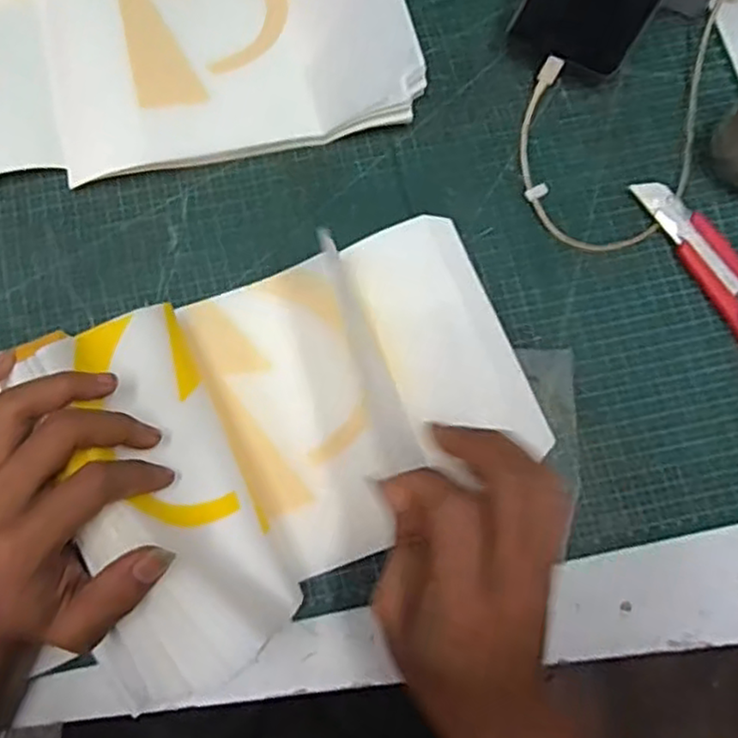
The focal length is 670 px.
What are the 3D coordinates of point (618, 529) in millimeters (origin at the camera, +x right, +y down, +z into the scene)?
(140, 91, 429)

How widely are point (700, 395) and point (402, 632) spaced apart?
9.90 inches

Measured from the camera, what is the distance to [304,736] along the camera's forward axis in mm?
462

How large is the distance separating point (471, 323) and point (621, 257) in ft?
0.396

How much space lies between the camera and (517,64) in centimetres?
46.8

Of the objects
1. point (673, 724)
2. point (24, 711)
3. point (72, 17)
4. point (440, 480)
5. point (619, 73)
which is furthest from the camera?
point (673, 724)

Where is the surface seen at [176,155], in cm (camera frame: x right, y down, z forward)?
(-12.7, -14.0, 41.8)

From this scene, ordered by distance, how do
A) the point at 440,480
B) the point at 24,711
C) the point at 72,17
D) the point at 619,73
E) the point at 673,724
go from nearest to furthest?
the point at 440,480 < the point at 24,711 < the point at 72,17 < the point at 619,73 < the point at 673,724

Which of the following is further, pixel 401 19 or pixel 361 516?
pixel 401 19

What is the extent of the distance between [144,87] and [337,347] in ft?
0.690

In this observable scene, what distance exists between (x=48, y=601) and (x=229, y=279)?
0.693ft

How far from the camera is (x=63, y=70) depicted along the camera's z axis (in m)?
0.410

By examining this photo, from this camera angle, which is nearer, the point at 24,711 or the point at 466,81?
the point at 24,711

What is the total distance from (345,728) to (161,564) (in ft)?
0.815

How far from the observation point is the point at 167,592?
0.297 metres

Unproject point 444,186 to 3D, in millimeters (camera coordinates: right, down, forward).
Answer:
(47, -121, 448)

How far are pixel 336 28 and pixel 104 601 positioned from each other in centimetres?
37.9

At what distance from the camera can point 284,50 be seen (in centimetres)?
43.8

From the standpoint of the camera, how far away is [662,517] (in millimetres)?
432

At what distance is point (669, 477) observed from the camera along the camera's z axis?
1.433ft

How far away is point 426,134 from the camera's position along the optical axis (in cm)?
45.2

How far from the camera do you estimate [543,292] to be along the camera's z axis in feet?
1.465

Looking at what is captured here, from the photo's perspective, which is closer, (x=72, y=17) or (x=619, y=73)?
(x=72, y=17)
